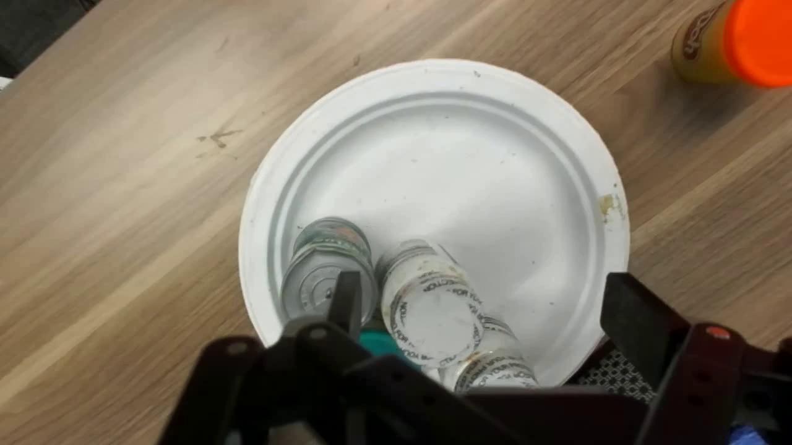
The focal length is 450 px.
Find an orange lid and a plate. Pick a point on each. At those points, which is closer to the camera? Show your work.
Orange lid: at (757, 31), depth ≈ 19.9 cm
Plate: at (441, 152), depth ≈ 25.7 cm
Compare the depths: 19.9 < 25.7
Answer: orange lid
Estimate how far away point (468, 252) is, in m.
0.27
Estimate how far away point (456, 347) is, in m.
0.19
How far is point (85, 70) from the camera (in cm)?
24.3
